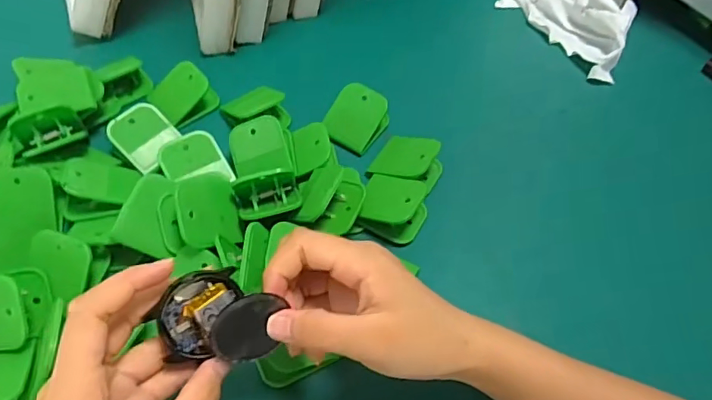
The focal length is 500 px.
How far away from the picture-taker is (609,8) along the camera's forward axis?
55.1cm

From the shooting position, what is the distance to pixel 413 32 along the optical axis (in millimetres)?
561

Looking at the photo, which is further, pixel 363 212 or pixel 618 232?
pixel 618 232

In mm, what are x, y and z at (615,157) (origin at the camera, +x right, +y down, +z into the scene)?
(344, -56, 668)

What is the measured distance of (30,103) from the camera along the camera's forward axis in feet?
1.346

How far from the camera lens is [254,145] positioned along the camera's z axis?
40.8 centimetres

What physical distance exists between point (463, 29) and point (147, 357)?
1.489 feet

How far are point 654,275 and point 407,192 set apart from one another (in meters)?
0.420

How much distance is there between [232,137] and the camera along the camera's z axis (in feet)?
1.350

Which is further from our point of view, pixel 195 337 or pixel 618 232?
pixel 618 232

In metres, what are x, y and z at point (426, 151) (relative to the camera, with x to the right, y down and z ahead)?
(0.058, -0.039, 0.412)

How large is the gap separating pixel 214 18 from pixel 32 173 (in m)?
0.213

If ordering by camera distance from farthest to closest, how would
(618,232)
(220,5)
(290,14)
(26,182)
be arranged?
(618,232)
(290,14)
(220,5)
(26,182)

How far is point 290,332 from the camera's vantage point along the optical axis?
25.2cm

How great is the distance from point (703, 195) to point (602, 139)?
0.160 metres

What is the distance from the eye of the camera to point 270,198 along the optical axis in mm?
384

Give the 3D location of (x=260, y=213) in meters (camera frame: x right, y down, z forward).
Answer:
(-0.071, 0.010, 0.372)

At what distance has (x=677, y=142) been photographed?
1.926 feet

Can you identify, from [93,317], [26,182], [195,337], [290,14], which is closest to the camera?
[93,317]

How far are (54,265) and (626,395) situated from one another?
369 mm

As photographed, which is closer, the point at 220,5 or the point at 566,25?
the point at 220,5

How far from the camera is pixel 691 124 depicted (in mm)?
569

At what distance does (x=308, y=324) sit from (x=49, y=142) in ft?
0.938
